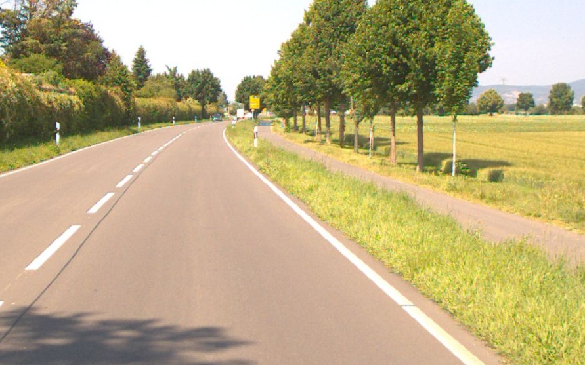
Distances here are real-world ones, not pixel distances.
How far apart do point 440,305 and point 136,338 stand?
2.73 metres

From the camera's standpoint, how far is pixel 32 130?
46.2 meters

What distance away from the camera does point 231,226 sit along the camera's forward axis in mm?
14619

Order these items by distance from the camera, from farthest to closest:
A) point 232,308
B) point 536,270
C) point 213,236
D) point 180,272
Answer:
point 213,236 > point 180,272 > point 536,270 > point 232,308

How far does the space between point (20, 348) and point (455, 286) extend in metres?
3.83

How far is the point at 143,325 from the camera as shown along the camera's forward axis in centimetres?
770

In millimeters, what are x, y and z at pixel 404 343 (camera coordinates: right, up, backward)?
(759, -1048, -7422)

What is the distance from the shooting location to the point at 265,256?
456 inches

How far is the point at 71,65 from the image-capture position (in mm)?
69276

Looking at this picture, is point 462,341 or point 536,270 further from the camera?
point 536,270

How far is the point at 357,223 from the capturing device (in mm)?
14046

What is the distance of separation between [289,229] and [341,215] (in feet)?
4.27

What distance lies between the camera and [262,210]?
17.0 metres

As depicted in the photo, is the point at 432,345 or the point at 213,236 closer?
the point at 432,345

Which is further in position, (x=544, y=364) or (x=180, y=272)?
(x=180, y=272)

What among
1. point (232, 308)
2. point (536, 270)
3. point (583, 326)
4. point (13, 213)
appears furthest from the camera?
point (13, 213)

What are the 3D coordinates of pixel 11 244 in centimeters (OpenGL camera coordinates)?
(-329, -70, -1229)

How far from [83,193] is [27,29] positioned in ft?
172

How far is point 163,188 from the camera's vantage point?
21.7m

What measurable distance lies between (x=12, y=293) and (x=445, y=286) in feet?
12.1

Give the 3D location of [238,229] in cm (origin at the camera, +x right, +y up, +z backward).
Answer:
(-74, -60, -1449)

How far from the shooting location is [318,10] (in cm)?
7608

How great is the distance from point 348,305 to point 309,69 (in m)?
67.9
